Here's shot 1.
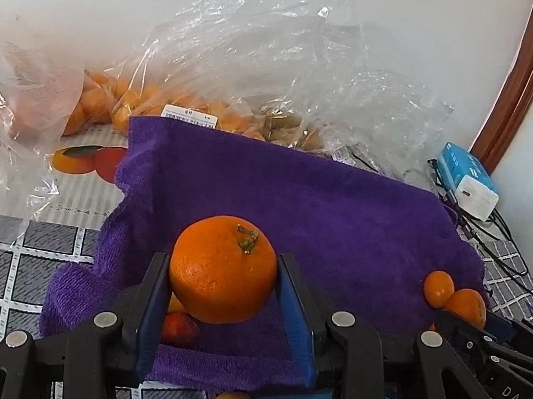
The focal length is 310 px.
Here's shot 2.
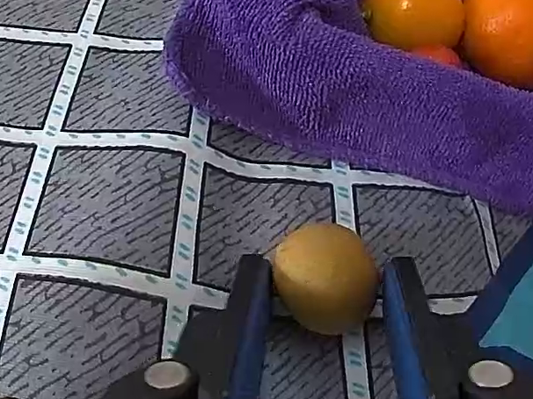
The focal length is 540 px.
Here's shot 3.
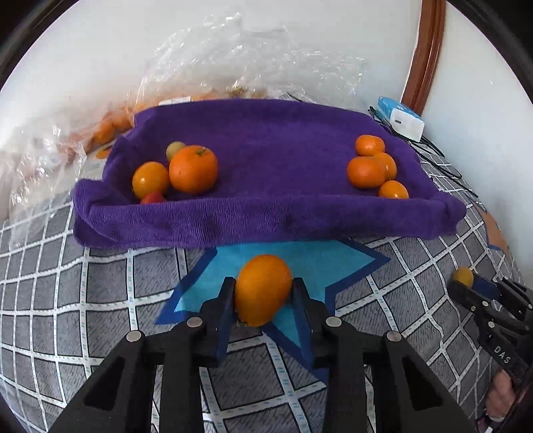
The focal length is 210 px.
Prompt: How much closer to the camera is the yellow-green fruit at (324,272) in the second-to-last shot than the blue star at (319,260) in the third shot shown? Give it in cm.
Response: 3.2 cm

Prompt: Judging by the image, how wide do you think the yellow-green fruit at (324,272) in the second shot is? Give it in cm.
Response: roughly 2.2 cm

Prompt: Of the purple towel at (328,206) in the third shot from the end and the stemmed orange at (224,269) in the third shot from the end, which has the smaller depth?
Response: the stemmed orange

